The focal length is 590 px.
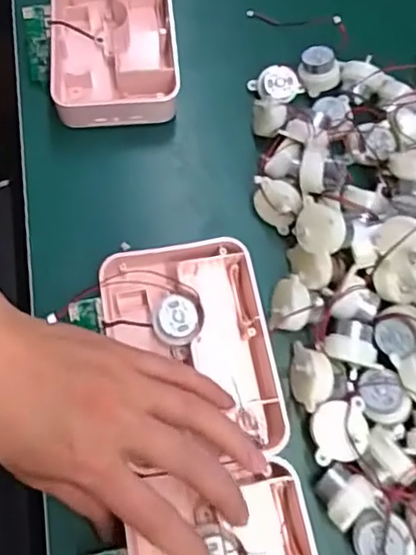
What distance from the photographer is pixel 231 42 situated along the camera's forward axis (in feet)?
1.58

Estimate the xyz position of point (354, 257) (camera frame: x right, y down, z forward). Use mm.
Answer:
(94, -18, 412)

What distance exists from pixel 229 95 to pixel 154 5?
104mm

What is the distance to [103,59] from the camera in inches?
18.21

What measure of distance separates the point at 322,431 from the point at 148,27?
0.35m

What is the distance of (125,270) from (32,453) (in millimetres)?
126

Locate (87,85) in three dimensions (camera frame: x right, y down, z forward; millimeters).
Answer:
(-98, -155, 453)

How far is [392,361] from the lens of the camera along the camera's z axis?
41.1 centimetres

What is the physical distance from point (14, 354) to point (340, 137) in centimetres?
28.6

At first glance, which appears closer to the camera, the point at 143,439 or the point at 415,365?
the point at 143,439

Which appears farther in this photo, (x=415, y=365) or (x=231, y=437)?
(x=415, y=365)

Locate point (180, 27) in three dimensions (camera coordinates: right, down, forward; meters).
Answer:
(-0.022, -0.212, 0.473)

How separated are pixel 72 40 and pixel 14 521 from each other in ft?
1.17

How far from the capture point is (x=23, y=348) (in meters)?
0.33

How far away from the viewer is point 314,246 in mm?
403

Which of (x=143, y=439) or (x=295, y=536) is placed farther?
(x=295, y=536)

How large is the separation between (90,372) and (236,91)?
256mm

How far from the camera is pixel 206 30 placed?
1.588 ft

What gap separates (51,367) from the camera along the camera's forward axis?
325 millimetres

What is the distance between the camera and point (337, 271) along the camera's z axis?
426mm

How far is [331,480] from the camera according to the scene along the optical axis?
1.295ft
